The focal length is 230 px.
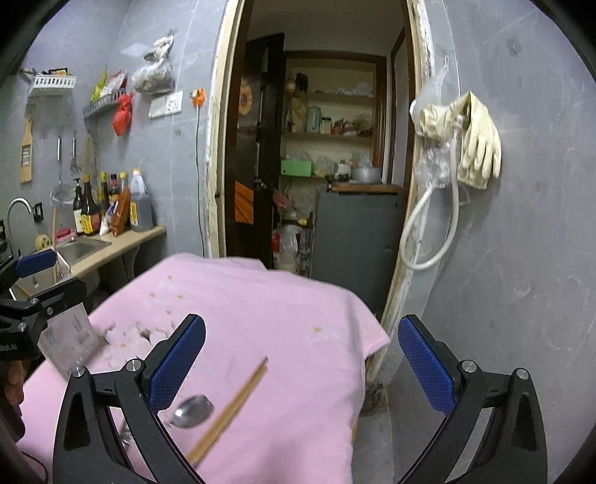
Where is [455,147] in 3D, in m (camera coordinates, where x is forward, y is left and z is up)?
(0.437, -0.395, 0.264)

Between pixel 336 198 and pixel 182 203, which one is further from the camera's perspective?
pixel 336 198

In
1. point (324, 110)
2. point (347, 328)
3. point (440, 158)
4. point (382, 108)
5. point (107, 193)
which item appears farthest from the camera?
point (324, 110)

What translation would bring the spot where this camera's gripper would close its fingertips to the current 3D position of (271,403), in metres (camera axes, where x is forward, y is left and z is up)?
(0.102, 0.035, -0.147)

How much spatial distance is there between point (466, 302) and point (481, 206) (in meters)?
0.263

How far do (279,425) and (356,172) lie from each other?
133.8cm

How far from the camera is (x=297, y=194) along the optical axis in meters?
2.049

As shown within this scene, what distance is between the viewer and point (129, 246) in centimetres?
63.4

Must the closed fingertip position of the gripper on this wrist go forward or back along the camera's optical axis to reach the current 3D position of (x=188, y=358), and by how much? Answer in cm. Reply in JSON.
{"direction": "back", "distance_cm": 4.3}

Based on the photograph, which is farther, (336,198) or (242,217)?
(242,217)

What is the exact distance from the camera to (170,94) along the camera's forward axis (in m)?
0.623

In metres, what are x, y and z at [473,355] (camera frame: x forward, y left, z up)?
(0.406, -0.436, -0.262)

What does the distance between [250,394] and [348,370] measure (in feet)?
0.457

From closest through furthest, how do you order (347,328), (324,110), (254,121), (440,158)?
1. (347,328)
2. (440,158)
3. (254,121)
4. (324,110)

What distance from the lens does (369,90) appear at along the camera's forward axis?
1550 mm

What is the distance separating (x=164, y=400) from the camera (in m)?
0.061

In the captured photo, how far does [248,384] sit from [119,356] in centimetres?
21.4

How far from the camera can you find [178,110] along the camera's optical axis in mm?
649

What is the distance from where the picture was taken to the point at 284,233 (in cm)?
175.4

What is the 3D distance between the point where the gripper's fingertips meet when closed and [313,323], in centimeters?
27.0

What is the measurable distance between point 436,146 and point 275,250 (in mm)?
1364

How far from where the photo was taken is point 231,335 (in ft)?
1.107

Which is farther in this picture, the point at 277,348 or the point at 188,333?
the point at 277,348

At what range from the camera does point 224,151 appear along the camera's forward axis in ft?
2.480

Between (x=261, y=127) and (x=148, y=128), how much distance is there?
0.885 m

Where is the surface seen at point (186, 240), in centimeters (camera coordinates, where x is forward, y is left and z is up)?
(84.0, 45.5, 4.4)

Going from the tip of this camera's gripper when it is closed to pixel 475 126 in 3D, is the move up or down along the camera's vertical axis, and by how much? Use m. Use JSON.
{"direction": "up", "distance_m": 0.320}
